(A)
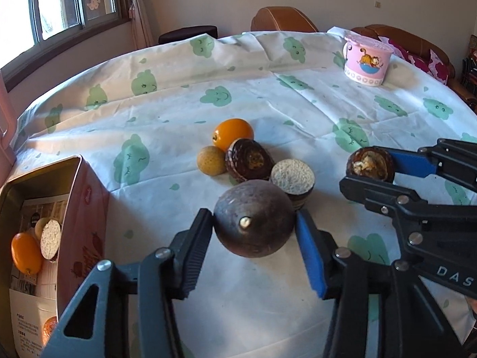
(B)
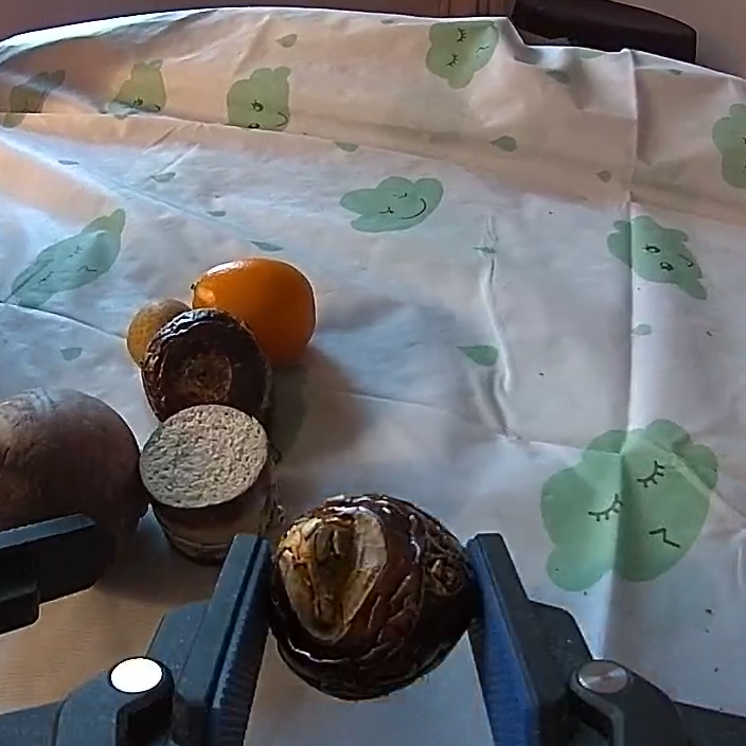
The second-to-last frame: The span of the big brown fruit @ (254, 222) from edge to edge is 1.8 in.
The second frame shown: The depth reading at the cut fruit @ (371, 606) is 3.8 in.
